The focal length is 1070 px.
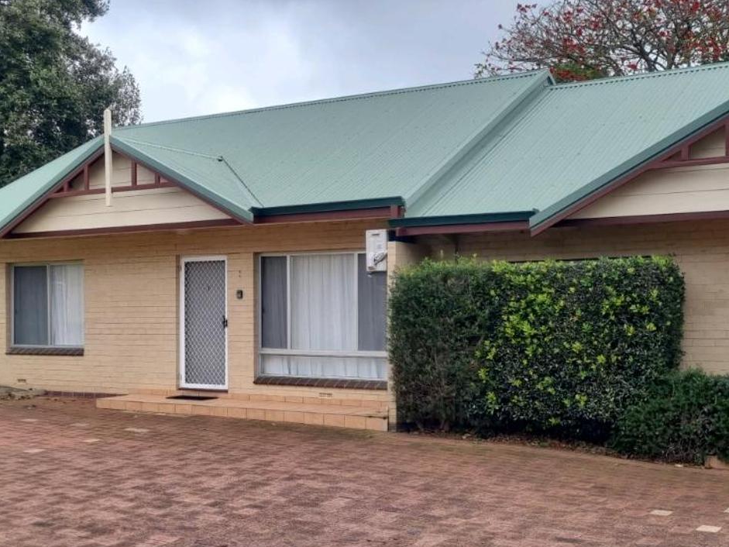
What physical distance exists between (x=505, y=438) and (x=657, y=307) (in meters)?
2.37

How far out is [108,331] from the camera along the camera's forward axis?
657 inches

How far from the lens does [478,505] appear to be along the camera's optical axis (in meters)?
8.98

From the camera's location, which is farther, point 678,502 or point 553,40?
point 553,40

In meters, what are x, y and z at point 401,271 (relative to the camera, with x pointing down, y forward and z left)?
(-0.02, 13.13, -0.44)

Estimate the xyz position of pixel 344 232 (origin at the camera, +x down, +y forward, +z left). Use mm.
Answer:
(-551, 14696, 288)

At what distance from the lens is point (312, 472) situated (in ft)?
34.0

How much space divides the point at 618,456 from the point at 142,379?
7.68 metres

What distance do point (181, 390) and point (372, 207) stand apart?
15.1 ft

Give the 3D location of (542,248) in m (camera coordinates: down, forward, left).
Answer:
(-0.30, 13.65, -2.20)

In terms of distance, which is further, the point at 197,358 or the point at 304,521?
the point at 197,358

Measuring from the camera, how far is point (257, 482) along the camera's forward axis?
9.76 m

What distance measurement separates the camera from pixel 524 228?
12.9m

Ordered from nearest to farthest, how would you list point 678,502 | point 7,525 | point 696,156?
point 7,525, point 678,502, point 696,156

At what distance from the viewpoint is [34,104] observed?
22.4 m

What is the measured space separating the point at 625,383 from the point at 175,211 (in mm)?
6755

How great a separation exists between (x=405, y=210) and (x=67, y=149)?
39.9ft

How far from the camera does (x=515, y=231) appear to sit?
13.6 m

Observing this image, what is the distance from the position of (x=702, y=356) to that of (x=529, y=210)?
2570 millimetres

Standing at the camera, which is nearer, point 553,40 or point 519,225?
point 519,225

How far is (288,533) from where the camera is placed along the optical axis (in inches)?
309

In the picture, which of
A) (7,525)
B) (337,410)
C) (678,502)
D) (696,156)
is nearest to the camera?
(7,525)

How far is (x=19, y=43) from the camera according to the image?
2220cm
